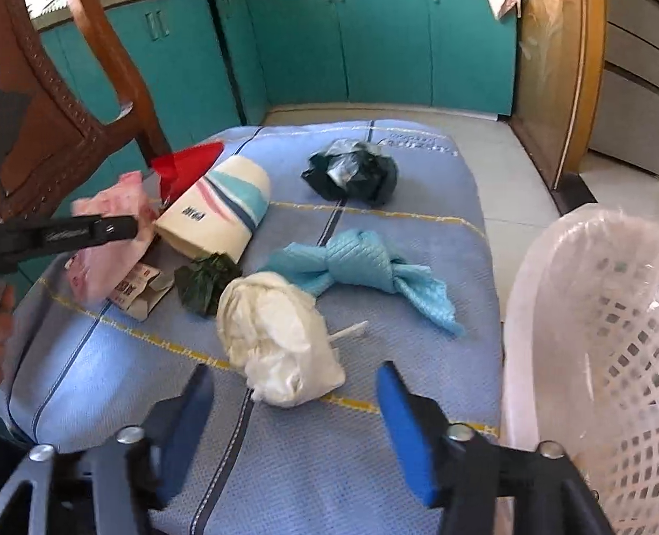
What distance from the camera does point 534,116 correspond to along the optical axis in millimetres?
1103

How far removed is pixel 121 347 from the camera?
0.20m

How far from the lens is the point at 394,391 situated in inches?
3.99

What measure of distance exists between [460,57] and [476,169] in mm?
628

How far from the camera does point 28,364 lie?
191mm

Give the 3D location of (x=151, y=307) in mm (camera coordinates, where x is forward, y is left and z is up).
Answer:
(220, 132, -29)

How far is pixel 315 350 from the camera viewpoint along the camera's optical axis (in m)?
0.14

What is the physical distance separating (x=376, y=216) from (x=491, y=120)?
1.59 metres

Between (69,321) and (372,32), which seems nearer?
(69,321)

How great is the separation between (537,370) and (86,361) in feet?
0.94

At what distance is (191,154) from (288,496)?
264 millimetres

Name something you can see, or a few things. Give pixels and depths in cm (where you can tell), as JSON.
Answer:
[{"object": "red wrapper", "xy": [187, 165], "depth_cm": 25.6}, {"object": "white mesh bin", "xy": [624, 346]}, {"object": "cream striped package", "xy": [217, 211], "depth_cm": 23.5}, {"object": "light blue rag", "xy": [361, 270], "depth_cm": 19.2}, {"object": "black bag", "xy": [350, 171], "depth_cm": 25.4}, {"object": "white crumpled wad", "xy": [276, 337], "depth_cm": 14.8}]

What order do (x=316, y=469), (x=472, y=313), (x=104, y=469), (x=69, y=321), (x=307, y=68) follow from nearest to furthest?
(x=104, y=469)
(x=316, y=469)
(x=472, y=313)
(x=69, y=321)
(x=307, y=68)

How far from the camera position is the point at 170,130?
2.956ft

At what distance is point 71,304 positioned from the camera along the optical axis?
0.24 metres

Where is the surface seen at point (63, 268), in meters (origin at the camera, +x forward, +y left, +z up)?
(0.261, 0.273, 0.004)

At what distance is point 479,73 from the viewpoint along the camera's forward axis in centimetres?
126.7

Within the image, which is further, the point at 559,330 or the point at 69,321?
the point at 69,321
